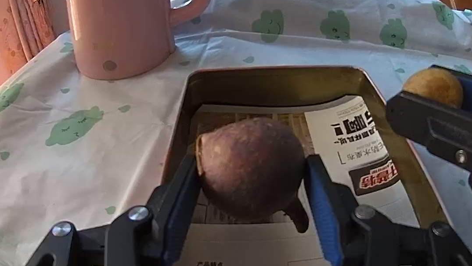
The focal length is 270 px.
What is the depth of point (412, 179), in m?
0.143
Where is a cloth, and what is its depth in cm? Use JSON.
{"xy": [60, 144], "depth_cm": 20.2}
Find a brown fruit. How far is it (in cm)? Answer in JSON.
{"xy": [248, 162], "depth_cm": 10.0}
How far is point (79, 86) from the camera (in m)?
0.280
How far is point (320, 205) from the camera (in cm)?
9.0
